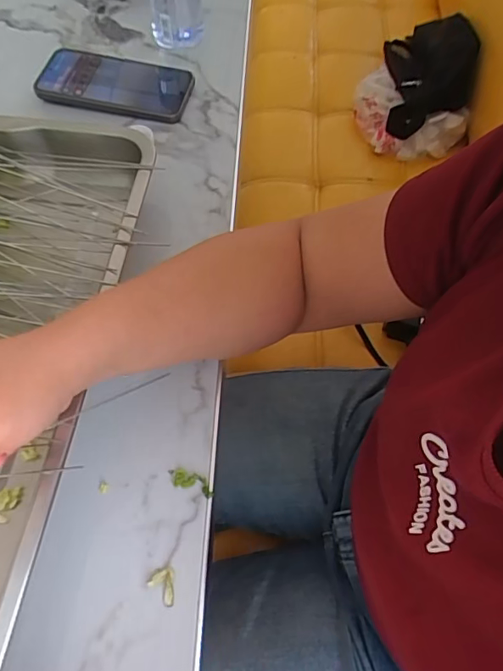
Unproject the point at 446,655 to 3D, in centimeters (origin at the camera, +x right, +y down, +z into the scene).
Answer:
(9.6, 15.7, 24.2)

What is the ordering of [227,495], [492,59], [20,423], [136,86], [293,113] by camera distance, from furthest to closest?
[293,113], [492,59], [136,86], [227,495], [20,423]

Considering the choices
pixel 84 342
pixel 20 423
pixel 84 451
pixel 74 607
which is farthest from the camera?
pixel 84 451

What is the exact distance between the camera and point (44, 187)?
1.568 ft

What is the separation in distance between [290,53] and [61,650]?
121.5cm

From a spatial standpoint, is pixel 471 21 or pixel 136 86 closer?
pixel 136 86

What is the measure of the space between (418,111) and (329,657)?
2.891 feet

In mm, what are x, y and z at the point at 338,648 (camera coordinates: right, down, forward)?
(82, 293, 461)

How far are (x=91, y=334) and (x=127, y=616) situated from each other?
7.27 inches

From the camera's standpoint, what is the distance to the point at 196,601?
12.71 inches

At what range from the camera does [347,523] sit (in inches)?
18.11

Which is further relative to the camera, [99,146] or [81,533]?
[99,146]

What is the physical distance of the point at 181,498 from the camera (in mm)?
352

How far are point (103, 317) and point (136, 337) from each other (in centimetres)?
2.8

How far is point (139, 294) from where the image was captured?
317 mm

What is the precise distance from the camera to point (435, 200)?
1.002 feet

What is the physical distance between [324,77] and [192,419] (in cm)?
105.7

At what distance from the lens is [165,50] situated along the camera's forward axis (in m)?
0.588

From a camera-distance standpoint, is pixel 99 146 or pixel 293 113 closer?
pixel 99 146

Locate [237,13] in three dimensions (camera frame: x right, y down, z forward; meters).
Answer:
(-0.019, -0.418, 0.645)

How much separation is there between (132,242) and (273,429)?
27.6 cm

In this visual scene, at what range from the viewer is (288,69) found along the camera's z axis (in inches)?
44.24

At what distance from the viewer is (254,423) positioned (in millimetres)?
572
